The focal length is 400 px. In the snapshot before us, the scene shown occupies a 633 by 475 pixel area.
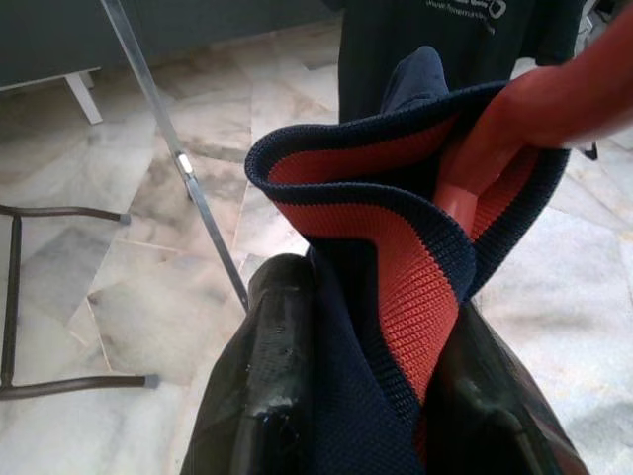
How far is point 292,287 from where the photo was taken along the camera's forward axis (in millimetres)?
70

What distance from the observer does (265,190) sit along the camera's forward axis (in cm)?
6.8

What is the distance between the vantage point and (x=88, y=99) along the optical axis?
1228 mm

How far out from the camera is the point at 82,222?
3.402 feet

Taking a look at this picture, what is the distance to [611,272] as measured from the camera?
0.939m

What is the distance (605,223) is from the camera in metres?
1.028

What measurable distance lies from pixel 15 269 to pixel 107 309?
0.263 meters

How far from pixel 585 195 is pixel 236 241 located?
3.105 feet

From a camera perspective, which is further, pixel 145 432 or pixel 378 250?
pixel 145 432

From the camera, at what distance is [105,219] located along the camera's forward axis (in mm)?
1043

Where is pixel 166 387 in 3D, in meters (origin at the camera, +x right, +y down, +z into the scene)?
(-0.295, 0.285, 0.779)

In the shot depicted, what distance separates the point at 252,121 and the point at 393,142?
130.4cm

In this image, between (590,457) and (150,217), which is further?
(150,217)

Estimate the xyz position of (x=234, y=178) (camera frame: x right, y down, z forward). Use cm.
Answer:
(-23.5, -17.7, 113.4)

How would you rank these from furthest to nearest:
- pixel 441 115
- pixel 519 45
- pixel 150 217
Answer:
pixel 150 217
pixel 519 45
pixel 441 115

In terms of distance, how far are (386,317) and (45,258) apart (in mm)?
1127

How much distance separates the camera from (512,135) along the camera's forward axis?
59mm

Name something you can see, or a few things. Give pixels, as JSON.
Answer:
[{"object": "hanger", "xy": [523, 109]}]
